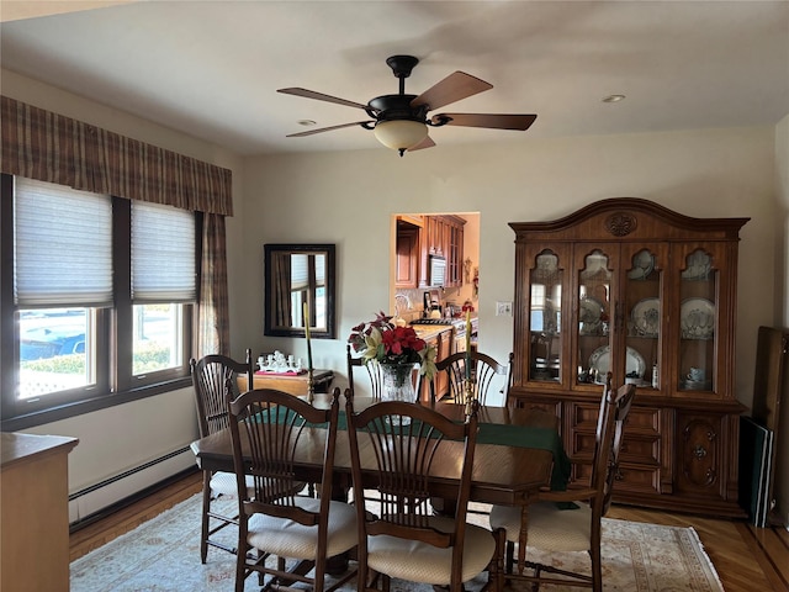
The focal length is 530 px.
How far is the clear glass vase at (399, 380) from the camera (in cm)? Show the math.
Opposite edges: (399, 363), (399, 401)
Physical size: about 18.8 cm
Size in pixels = 401 - 363 = 38 px
Distance = focal length * physical size / size in pixels = 530 * 18.8 / 38 = 262.2 cm
